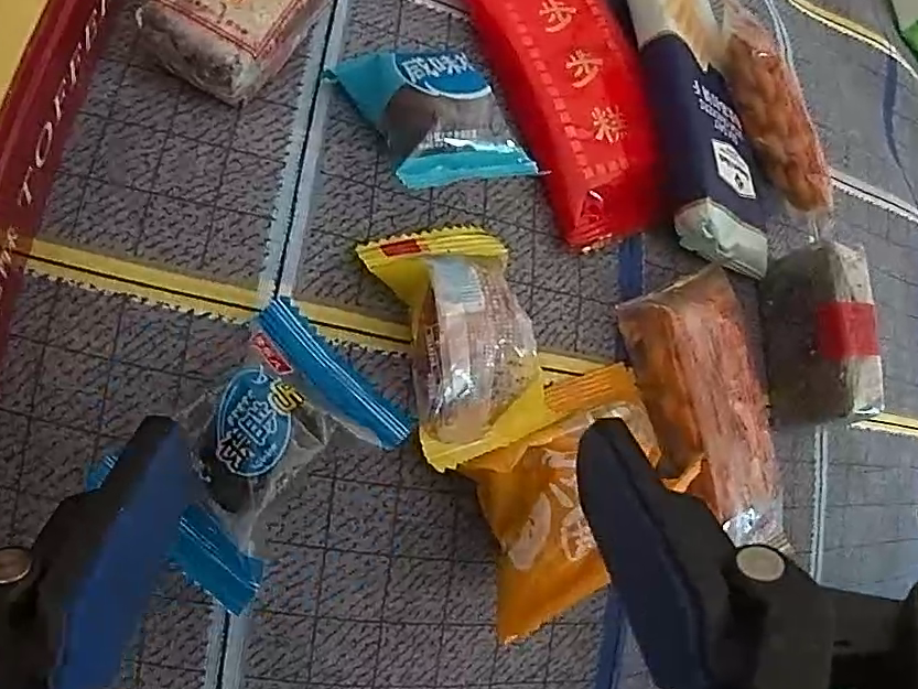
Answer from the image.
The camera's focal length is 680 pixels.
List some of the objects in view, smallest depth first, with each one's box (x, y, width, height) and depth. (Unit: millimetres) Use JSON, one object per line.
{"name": "blue snack wrapper", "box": [170, 297, 244, 317], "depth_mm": 144}
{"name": "yellow snack packet", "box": [462, 365, 197, 278], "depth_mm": 153}
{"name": "yellow snack packet", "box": [356, 227, 192, 245], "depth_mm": 162}
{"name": "blue snack wrapper", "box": [330, 49, 208, 140], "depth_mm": 172}
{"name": "clear plastic snack packet", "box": [617, 267, 170, 281], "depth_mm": 186}
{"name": "clear plastic snack packet", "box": [759, 243, 125, 180], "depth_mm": 198}

